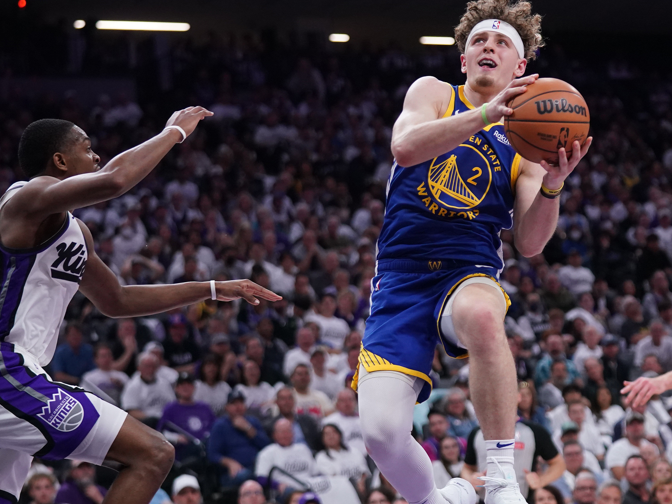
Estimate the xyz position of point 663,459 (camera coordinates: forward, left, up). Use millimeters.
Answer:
(10782, -3173, -2016)

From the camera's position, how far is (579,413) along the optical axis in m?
12.2

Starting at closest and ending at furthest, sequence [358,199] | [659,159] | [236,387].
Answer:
[236,387]
[358,199]
[659,159]

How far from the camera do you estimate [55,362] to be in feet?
39.9

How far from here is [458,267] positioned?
17.0ft

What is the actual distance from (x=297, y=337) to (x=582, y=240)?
6592mm

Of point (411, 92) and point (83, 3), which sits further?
point (83, 3)

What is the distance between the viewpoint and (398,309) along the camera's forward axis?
525 centimetres

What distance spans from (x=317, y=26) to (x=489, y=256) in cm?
2078

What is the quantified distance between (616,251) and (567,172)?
1364 cm

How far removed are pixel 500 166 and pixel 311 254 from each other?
10.2 m

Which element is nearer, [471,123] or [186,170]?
[471,123]

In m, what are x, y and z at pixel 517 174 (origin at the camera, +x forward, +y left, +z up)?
(5.38, -0.88, 0.37)

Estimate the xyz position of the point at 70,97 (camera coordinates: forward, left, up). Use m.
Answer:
(19.19, 4.59, 2.67)

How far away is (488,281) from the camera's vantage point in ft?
16.7

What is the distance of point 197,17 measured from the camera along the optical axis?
82.9 ft

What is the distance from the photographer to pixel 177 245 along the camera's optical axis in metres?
15.1

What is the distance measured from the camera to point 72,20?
79.9ft

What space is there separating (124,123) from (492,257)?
14316mm

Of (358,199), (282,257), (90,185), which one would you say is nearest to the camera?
(90,185)

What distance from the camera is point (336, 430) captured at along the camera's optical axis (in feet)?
36.7

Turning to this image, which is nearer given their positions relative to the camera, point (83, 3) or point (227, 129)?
point (227, 129)

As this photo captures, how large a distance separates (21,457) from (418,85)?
247 centimetres
